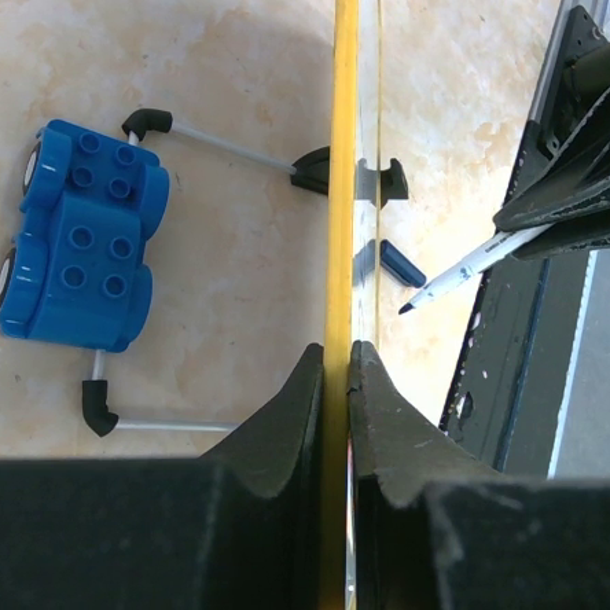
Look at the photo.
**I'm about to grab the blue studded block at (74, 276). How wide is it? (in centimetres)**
~5.1 cm

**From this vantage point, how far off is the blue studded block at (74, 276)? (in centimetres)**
~23.3 cm

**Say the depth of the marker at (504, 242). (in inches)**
~9.9 in

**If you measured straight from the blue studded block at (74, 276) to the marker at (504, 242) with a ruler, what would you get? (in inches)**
~6.9 in

